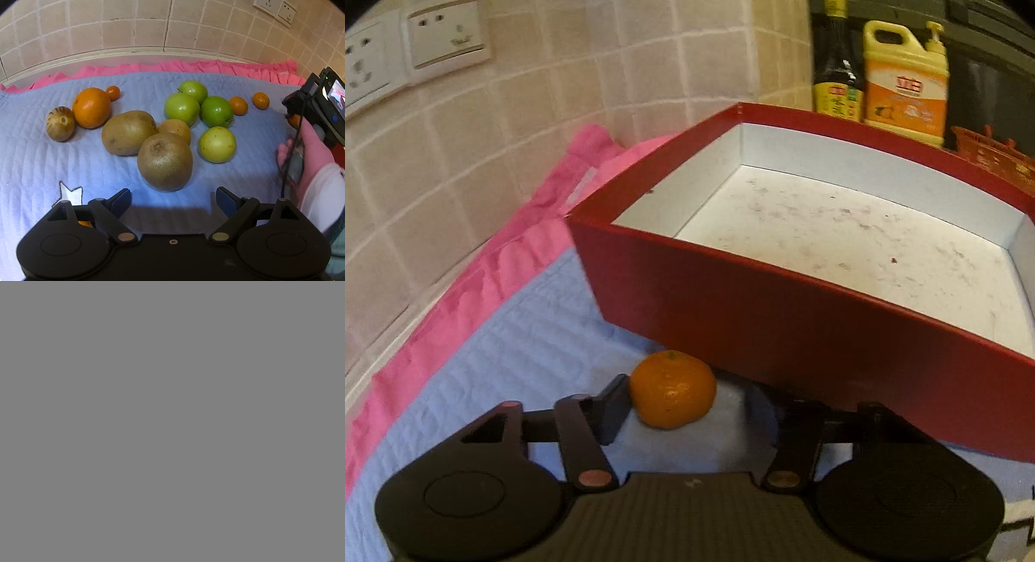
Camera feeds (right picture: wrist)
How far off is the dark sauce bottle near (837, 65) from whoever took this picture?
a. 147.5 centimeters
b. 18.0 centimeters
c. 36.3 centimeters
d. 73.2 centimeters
c
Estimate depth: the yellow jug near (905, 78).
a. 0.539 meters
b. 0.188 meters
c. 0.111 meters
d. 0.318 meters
d
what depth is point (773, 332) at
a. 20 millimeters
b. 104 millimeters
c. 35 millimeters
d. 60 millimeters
b
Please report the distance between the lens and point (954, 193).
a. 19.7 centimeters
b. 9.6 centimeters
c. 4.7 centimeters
a
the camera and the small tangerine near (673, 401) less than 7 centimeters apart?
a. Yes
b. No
b
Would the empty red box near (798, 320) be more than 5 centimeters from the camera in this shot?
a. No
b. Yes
b
